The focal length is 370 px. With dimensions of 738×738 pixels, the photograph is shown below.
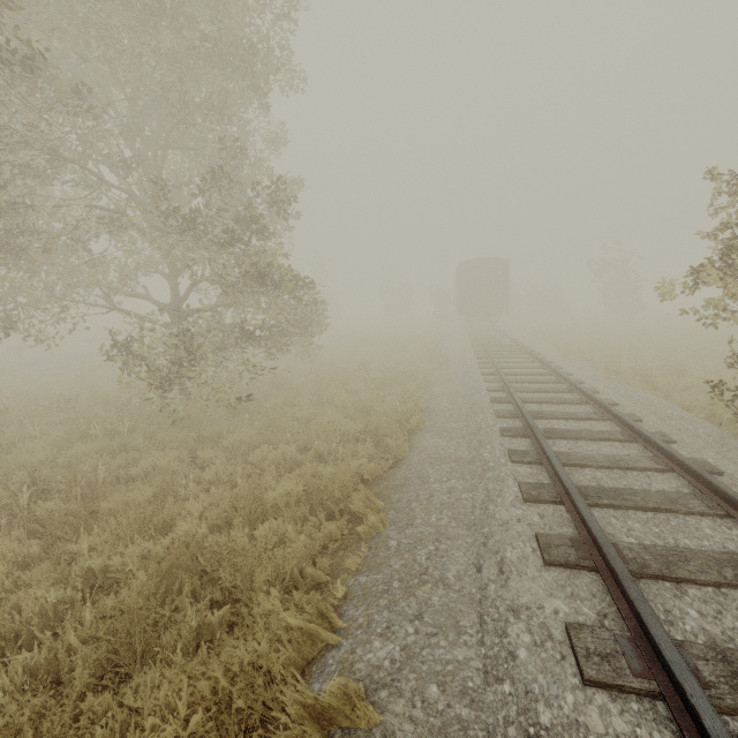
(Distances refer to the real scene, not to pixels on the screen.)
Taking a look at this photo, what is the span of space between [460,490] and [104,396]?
10374mm

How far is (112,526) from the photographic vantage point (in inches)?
173

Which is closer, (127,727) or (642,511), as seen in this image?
(127,727)

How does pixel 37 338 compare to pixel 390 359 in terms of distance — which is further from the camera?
pixel 390 359

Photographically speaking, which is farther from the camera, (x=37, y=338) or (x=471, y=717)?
(x=37, y=338)

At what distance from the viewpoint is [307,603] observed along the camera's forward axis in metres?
3.36

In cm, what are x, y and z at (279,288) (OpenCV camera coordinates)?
(-208, -186, 857)

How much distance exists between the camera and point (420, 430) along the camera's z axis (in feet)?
23.9

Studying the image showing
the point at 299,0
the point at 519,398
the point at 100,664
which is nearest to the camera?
the point at 100,664

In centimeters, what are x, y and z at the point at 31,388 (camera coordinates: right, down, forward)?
(-1251, 71, 1369)

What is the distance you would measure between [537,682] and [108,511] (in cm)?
529

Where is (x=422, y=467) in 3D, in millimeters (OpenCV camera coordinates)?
(806, 1482, 5547)

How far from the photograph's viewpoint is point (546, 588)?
2.96 metres

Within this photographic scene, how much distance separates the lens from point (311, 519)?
498cm

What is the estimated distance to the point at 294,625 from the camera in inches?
117

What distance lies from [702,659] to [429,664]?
169 cm

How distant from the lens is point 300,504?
5.11m

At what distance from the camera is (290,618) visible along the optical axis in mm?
2879

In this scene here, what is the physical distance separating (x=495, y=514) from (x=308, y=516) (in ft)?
8.03

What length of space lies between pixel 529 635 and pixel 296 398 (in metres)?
8.57

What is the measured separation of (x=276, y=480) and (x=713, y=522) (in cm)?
540

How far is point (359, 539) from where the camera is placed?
4.46 meters

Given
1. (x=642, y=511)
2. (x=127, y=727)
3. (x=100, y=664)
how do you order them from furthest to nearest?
(x=642, y=511)
(x=100, y=664)
(x=127, y=727)
